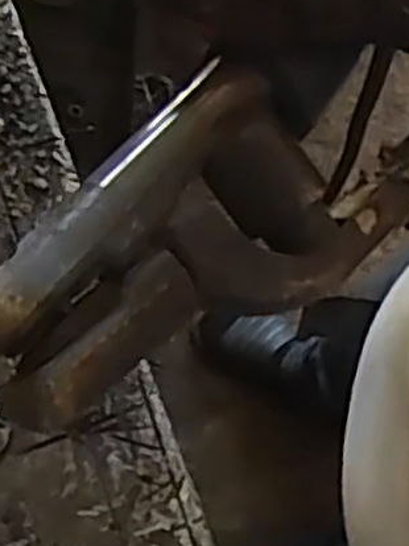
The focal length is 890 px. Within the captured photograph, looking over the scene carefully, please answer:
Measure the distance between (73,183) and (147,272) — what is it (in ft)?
0.47

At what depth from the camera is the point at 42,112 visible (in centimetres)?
36.5

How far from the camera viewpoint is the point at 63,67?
4.444ft

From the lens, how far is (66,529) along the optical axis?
0.31 meters

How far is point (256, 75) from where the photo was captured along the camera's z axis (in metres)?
0.25

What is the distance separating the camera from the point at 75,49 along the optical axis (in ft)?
4.56

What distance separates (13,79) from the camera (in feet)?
1.21

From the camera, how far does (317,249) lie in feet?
0.80

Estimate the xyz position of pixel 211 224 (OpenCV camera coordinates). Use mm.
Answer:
(2, -13, 232)

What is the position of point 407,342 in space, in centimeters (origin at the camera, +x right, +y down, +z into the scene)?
(6.5, 2.2, 30.1)

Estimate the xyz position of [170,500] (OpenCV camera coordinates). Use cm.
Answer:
(-1.2, 7.7, 31.5)

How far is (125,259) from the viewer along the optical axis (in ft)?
0.72

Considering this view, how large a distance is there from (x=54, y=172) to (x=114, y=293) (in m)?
0.15

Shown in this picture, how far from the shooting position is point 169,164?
23.0 centimetres
